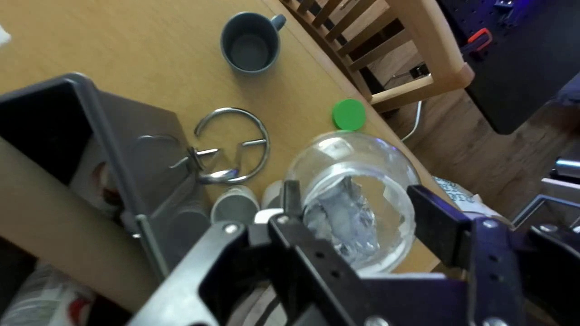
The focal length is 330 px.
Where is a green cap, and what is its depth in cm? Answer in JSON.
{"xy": [349, 114], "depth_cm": 59.9}
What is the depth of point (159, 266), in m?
0.23
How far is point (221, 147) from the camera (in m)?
0.59
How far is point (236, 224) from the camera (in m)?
0.12
